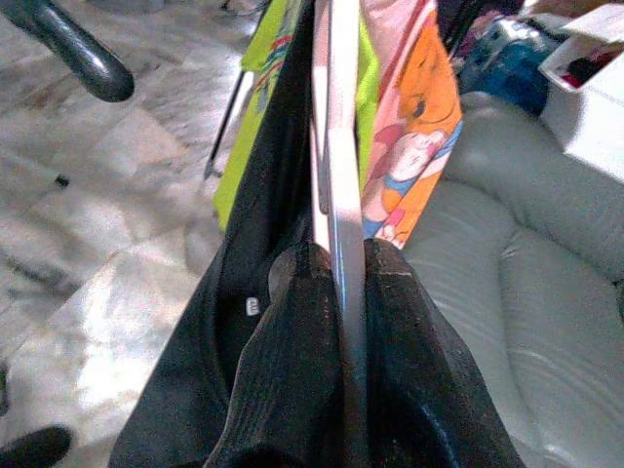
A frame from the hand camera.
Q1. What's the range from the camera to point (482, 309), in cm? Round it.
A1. 62 cm

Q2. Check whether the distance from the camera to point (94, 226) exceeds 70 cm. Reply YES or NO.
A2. YES

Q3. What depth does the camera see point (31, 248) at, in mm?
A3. 915 mm

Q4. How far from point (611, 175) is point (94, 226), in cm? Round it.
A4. 123 cm

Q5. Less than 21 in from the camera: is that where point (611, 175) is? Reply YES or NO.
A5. NO

